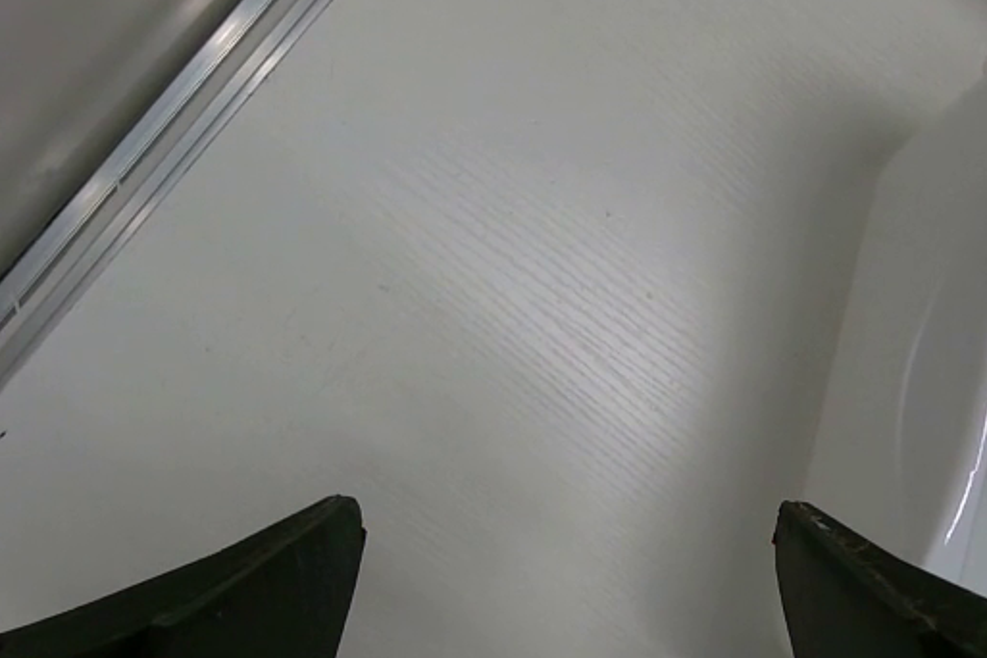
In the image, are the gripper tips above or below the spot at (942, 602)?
above
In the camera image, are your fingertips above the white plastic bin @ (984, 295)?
no
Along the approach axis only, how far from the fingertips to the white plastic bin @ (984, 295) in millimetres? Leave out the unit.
98
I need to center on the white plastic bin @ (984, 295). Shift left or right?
right
